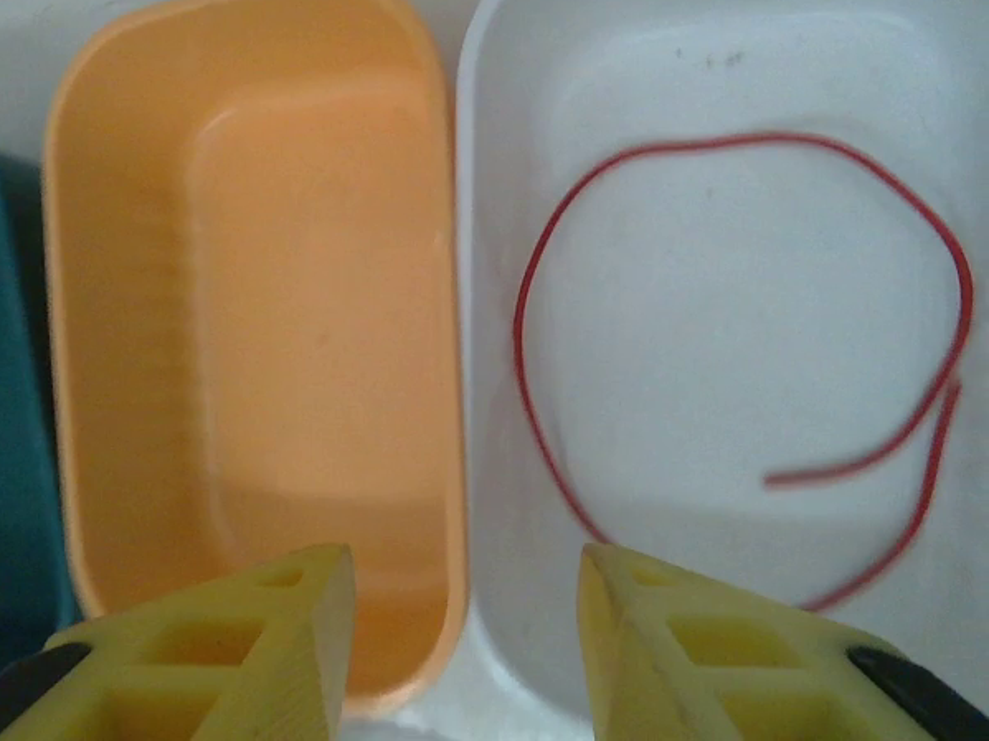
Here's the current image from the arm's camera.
distance left right from fingers to the orange tub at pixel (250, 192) (millimeters)? Return JSON. Count right as positive. -> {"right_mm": -95}
The gripper needs to line up with the teal tray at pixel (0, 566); what side-to-side move does that take (millimeters)? Return JSON. Count right as positive. -> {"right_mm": -250}
Give me the depth of the teal tray. Give it in millimeters. Return JSON. -> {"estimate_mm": 347}
How far does the TCP still need to travel forward to reach the level of the orange tub (millimeters)? Return JSON. -> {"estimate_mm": 216}
